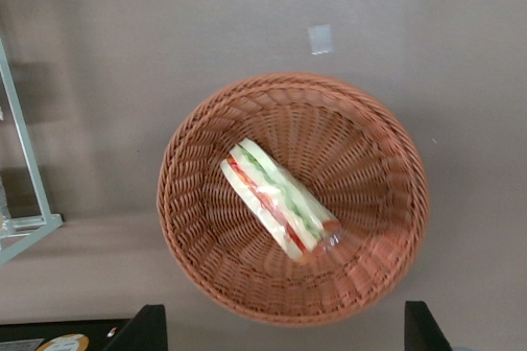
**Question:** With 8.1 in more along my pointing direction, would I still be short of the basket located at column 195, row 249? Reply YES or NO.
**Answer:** YES

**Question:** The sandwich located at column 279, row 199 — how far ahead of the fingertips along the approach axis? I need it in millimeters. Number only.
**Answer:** 239

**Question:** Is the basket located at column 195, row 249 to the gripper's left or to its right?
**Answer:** left

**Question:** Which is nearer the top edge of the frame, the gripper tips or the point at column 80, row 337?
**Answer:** the gripper tips

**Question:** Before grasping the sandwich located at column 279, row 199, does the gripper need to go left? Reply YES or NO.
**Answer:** YES

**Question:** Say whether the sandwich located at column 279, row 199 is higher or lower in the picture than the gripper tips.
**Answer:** higher

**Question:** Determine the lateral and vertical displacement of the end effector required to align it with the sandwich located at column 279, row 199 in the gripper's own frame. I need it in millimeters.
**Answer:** 20 left / 26 down

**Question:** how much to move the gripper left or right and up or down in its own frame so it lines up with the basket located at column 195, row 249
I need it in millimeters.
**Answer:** 125 left / 104 down

